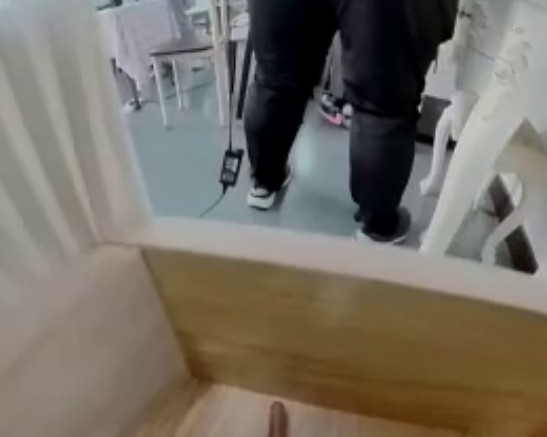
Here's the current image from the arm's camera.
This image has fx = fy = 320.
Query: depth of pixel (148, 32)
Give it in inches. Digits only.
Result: 77.0
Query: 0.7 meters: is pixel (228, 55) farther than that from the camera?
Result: yep
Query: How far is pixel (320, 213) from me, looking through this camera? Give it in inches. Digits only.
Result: 47.7
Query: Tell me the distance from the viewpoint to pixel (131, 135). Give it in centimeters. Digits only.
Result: 175.3
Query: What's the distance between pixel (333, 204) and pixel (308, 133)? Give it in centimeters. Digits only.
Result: 59.4
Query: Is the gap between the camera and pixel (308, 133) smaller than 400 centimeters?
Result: yep
